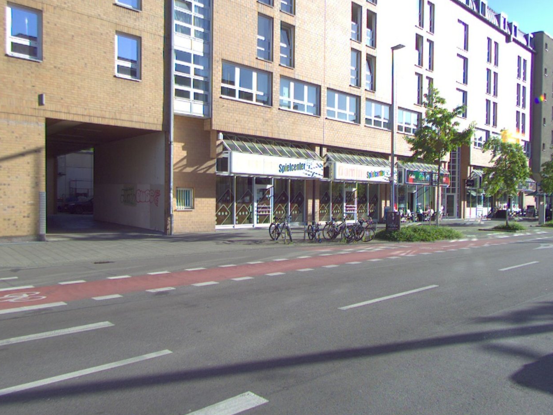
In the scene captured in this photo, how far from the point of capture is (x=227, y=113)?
69.2 feet

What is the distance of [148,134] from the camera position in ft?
65.5

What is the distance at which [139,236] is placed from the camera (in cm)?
1750

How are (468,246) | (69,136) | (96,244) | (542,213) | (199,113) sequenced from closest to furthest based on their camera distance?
(96,244)
(468,246)
(199,113)
(69,136)
(542,213)

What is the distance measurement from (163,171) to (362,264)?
10760 millimetres

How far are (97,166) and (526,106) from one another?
146ft

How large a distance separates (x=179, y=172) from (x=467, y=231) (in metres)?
16.2

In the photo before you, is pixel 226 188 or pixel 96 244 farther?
pixel 226 188

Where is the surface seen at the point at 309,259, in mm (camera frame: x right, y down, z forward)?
(905, 1391, 12451)

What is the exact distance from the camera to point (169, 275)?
9482 millimetres

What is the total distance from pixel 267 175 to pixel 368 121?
12089mm

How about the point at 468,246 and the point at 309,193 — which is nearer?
the point at 468,246

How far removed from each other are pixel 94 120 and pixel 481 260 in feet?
46.0

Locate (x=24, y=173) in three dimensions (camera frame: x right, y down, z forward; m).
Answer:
(-8.82, -1.15, 14.91)

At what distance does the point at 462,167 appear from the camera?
133 feet

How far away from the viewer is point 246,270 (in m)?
10.3

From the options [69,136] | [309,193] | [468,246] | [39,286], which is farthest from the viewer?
[309,193]

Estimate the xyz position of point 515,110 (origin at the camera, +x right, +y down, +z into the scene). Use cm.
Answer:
(2414, -946, 4651)

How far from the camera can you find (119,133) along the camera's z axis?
20.5m

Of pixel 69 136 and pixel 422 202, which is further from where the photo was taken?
pixel 422 202

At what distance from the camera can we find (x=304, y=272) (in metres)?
10.1

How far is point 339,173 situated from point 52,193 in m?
20.7

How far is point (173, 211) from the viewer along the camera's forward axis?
19.9 meters
